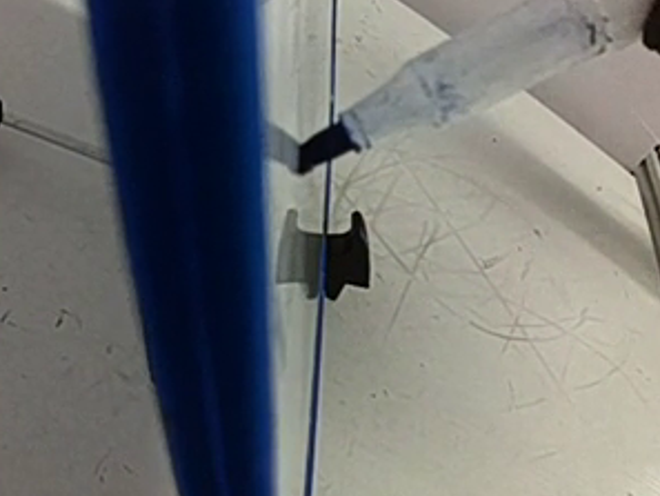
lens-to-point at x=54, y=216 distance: 260 millimetres.
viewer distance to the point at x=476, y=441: 304 millimetres.
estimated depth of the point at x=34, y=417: 205 millimetres.
